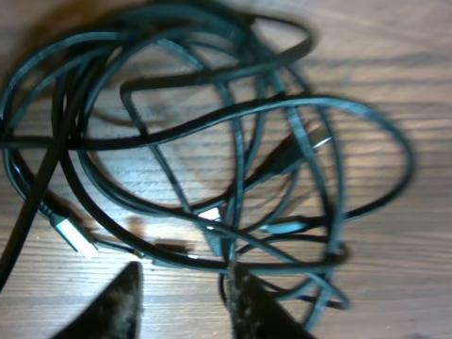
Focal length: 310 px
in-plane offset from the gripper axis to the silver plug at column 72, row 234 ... 64mm to the left and 33mm down
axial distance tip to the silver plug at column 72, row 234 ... 64mm
